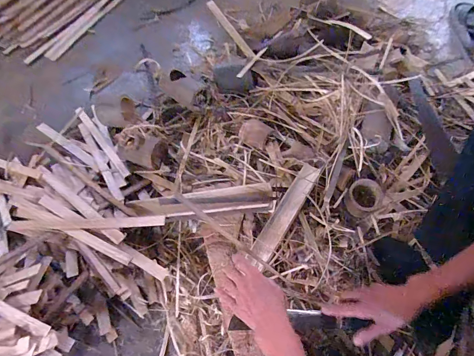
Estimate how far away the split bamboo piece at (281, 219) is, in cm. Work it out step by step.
Endpoints: (312, 166), (258, 258)
Actual size ≈ 23.1 cm
Apparent size = sqrt((312 - 258)^2 + (258 - 166)^2) = 107 px
Focal length ≈ 300 px
Depth = focal length * actual size / apparent size = 300 * 23.1 / 107 = 64.8 cm
